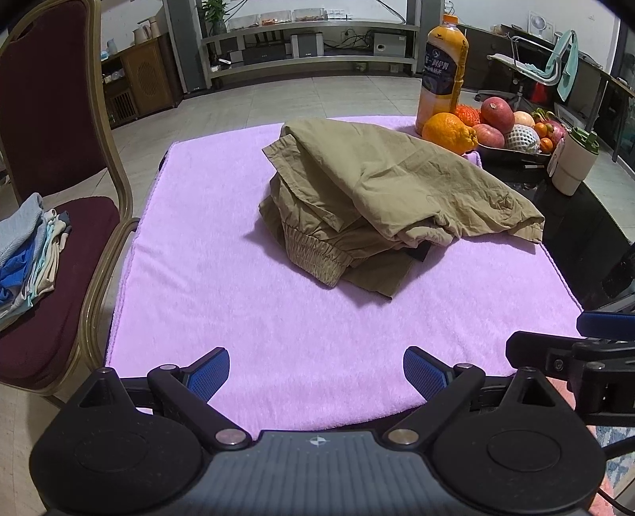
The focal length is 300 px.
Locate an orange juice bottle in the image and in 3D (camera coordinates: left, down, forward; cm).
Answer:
(442, 71), at (-23.4, -39.4, 41.8)

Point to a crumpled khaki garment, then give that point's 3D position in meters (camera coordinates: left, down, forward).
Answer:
[381,194], at (-0.064, -0.088, 0.289)

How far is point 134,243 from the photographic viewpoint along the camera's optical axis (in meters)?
0.406

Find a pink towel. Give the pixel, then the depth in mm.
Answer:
(278,325), 321 mm

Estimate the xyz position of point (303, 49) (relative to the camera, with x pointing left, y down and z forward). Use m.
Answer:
(0.109, -1.650, 1.627)

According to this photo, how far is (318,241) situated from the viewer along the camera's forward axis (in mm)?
335

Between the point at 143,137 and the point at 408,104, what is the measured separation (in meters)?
1.688

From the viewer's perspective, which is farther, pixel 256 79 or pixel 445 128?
pixel 256 79

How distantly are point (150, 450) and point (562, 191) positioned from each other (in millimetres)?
745

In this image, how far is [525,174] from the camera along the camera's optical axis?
49.4cm

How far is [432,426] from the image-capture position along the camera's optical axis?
0.209ft

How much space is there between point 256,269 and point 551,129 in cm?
71.8

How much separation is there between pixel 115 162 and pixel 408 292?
0.543 meters

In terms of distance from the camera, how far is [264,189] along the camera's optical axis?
0.460 meters

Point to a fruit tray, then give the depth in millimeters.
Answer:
(516,153), 480 millimeters

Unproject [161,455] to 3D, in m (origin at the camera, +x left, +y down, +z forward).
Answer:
(0.034, 0.038, 0.049)

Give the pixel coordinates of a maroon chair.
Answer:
(51, 131)

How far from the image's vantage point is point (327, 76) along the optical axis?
1.861 m

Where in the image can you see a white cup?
[573,164]

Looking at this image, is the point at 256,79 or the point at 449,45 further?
the point at 256,79

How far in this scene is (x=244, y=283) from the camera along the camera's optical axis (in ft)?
1.166

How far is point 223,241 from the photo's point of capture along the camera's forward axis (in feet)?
1.307

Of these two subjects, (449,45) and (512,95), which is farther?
(512,95)
